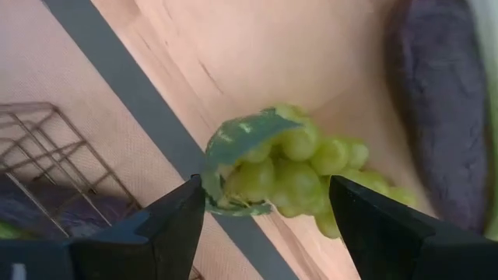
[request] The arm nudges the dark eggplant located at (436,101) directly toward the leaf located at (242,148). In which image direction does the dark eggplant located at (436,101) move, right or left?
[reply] Left.
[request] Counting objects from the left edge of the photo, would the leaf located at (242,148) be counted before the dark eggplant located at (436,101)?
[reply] Yes.
